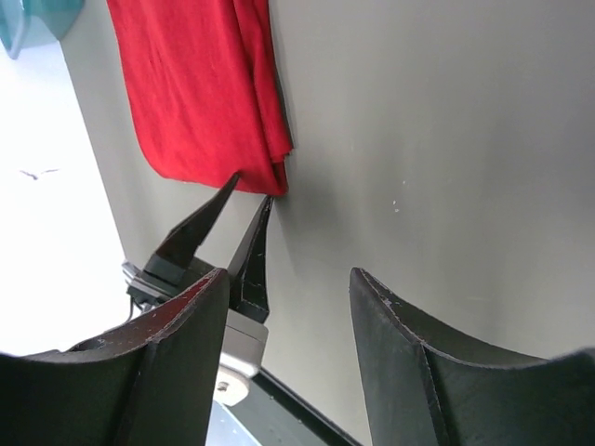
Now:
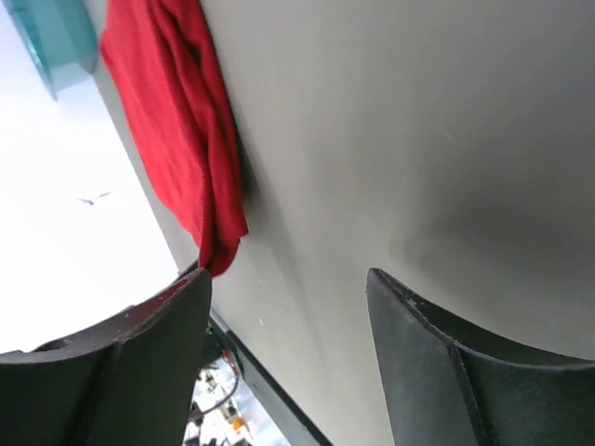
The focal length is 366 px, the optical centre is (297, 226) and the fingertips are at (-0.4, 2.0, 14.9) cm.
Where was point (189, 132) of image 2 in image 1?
[235, 50]
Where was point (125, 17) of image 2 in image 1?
out of view
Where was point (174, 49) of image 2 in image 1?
out of view
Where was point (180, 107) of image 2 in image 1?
[229, 22]
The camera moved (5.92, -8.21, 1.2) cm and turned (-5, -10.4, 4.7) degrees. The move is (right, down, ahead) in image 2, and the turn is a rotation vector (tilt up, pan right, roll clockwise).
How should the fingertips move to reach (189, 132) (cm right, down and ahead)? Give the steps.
Match in image 1: (235, 50)
Lens distortion: small
Without the rotation = (235, 50) rotated by (5, 10.4, -4.7) degrees = (285, 16)
Shift in y = 16 − 132 = -116 px
Pixels from centre = 16 − 226 = -210 px
Depth = (focal length × move down − pixels from centre × move ahead) ÷ shift = (366 × (-8.21) − (-210) × 1.2) ÷ (-116) = (-3004.86 − (-252)) ÷ (-116) = -2752.86 ÷ (-116) = 23.7 cm
Right of the camera = (x − centre x) × depth ÷ focal length = (189 − 297) × 23.7 ÷ 366 = -7.0 cm
Down from the camera = (y − centre y) × depth ÷ focal length = (132 − 226) × 23.7 ÷ 366 = -6.1 cm
Offset = (right, down, depth) − fingertips = (-7.0, -6.1, 23.7) − (-0.4, 2.0, 14.9) = (-6.6, -8.1, 8.8) cm
Between the fingers? no
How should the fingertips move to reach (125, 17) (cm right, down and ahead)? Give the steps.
Match in image 1: out of view, so can't triangulate
Depth by eye ≈ 25.9 cm
Right of the camera ≈ -12.3 cm
Down from the camera ≈ -15.0 cm
Offset = (right, down, depth) − fingertips = (-12.3, -15.0, 25.9) − (-0.4, 2.0, 14.9) = (-11.9, -17.0, 11.0) cm
Between the fingers? no
